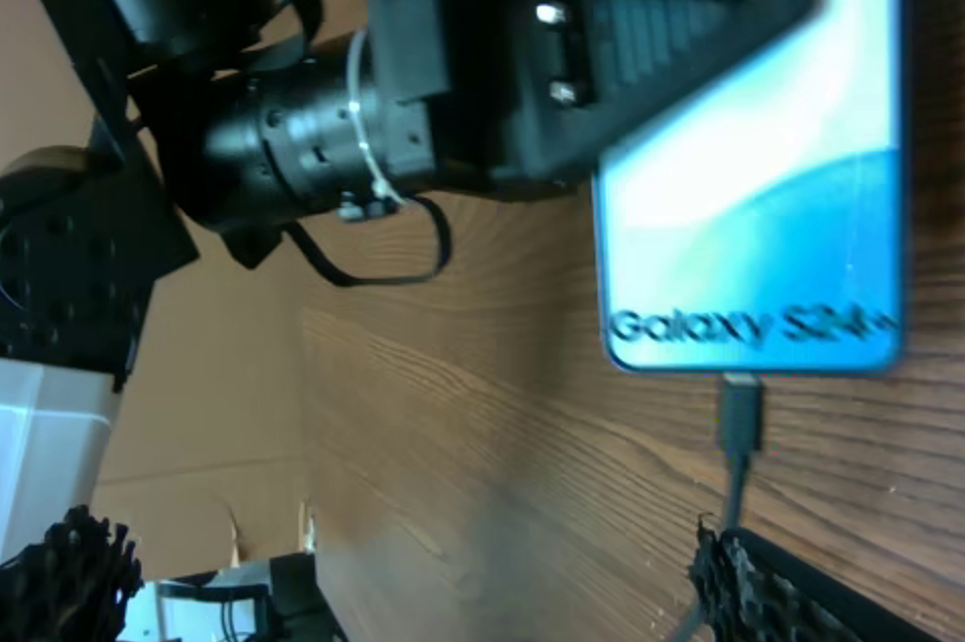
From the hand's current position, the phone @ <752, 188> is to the right.
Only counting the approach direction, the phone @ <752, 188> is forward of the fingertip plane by 10.3 centimeters.
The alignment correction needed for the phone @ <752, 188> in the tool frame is 8.7 centimeters to the right and 3.0 centimeters up.
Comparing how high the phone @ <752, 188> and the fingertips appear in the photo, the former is higher.
